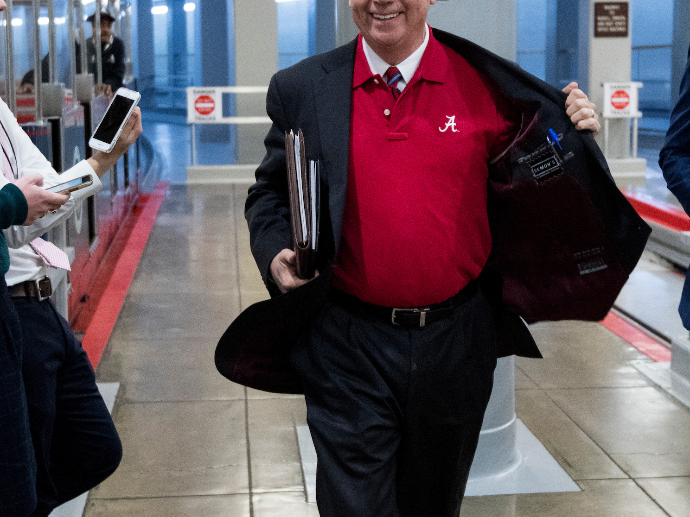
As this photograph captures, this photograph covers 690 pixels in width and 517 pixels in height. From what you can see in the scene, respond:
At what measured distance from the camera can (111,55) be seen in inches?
495

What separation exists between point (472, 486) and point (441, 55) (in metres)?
2.08

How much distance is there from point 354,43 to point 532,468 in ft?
7.46

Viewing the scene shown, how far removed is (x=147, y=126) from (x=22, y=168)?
26.0m

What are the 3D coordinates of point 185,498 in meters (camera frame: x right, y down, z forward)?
(-0.61, 0.92, 4.09)

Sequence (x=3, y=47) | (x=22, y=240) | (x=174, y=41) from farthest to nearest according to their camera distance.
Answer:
1. (x=174, y=41)
2. (x=3, y=47)
3. (x=22, y=240)

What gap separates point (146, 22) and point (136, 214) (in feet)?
95.6

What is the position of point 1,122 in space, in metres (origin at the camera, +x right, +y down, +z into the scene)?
(-0.88, -0.35, 2.72)

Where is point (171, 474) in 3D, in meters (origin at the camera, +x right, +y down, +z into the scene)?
(-0.70, 0.87, 4.34)

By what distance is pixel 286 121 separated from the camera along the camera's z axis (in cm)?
257

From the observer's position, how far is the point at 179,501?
406cm

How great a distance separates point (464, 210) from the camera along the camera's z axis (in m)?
2.45

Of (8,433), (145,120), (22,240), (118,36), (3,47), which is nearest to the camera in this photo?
(8,433)

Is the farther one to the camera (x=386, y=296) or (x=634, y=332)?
(x=634, y=332)

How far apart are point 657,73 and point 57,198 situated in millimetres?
27281

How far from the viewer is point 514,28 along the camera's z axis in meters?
4.24

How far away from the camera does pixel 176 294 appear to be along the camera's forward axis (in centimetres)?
774

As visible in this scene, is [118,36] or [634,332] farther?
[118,36]

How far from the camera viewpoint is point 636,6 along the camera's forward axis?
100 feet

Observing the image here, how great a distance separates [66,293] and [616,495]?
87.7 inches

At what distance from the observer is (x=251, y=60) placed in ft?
50.4

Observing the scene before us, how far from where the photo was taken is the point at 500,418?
4.11 m

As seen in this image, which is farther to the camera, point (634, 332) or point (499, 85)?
point (634, 332)
